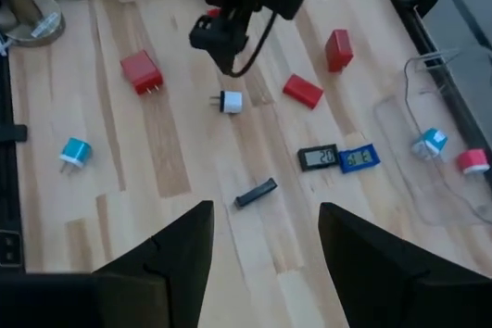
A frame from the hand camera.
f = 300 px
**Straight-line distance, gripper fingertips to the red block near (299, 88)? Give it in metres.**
Around 0.436 m to the red block near (299, 88).

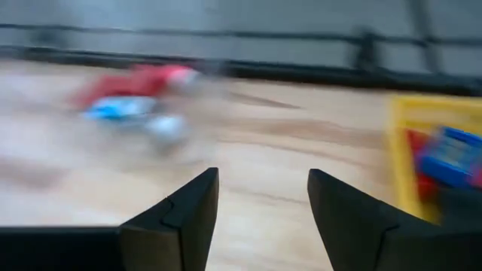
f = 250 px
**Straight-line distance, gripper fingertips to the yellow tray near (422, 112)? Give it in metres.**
Around 0.231 m to the yellow tray near (422, 112).

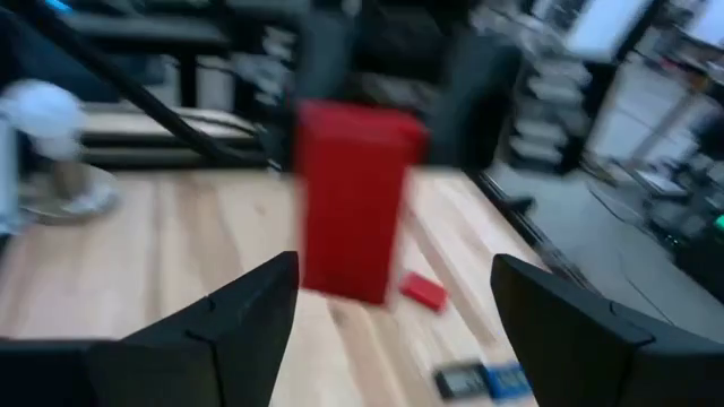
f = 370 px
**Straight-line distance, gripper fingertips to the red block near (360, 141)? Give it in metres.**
Around 0.039 m to the red block near (360, 141).

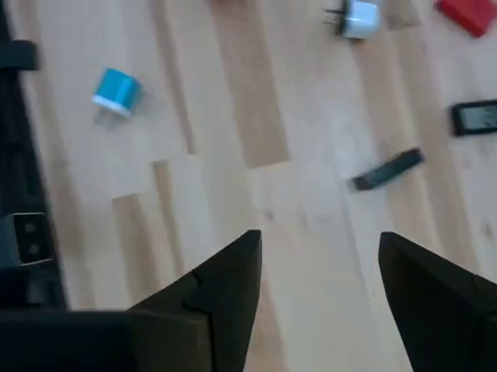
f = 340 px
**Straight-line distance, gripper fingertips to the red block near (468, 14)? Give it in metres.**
Around 0.363 m to the red block near (468, 14).

